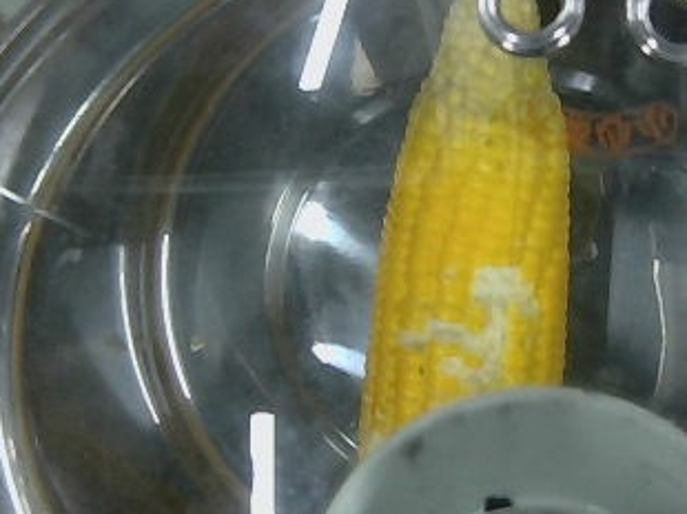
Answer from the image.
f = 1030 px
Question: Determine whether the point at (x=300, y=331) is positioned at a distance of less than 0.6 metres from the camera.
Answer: Yes

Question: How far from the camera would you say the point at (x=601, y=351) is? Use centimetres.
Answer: About 28.6 centimetres from the camera.

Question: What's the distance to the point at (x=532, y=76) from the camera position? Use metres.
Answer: Somewhere near 0.225 metres.

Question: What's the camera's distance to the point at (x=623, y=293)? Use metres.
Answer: Estimated at 0.280 metres.

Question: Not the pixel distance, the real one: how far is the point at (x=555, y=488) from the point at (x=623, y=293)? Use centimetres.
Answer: They're about 14.4 centimetres apart.

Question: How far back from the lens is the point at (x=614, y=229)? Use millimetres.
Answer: Around 274 millimetres.

